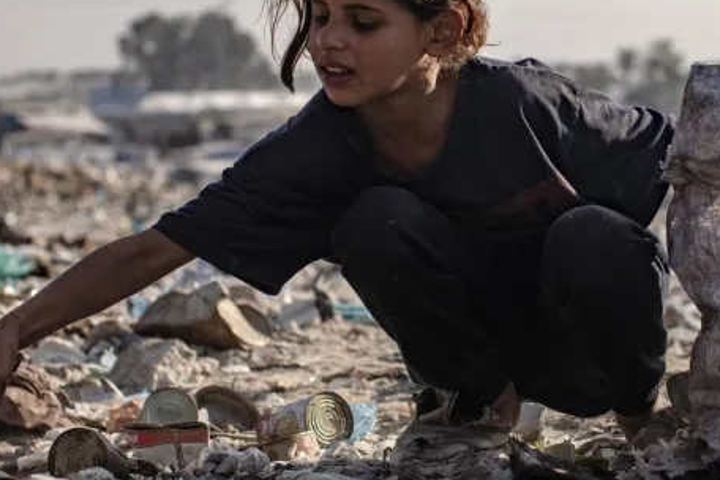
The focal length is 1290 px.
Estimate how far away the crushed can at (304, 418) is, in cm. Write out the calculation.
Edges: (260, 422), (355, 422)
Actual span ≈ 22.5 cm
Span in pixels = 355 - 260 = 95 px
Distance = focal length * actual span / span in pixels = 1290 * 22.5 / 95 = 305.5 cm
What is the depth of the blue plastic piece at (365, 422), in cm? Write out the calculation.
Edges: (362, 402), (360, 441)
Actual span ≈ 9.7 cm
Span in pixels = sqrt((362 - 360)^2 + (441 - 402)^2) = 39 px
Distance = focal length * actual span / span in pixels = 1290 * 9.7 / 39 = 320.8 cm
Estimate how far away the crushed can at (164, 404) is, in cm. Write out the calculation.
Edges: (138, 415), (198, 408)
Actual span ≈ 14.9 cm
Span in pixels = sqrt((198 - 138)^2 + (415 - 408)^2) = 60 px
Distance = focal length * actual span / span in pixels = 1290 * 14.9 / 60 = 320.4 cm
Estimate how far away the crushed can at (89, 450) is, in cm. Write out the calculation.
Edges: (46, 460), (131, 462)
Actual span ≈ 17.0 cm
Span in pixels = sqrt((131 - 46)^2 + (462 - 460)^2) = 85 px
Distance = focal length * actual span / span in pixels = 1290 * 17.0 / 85 = 258.0 cm
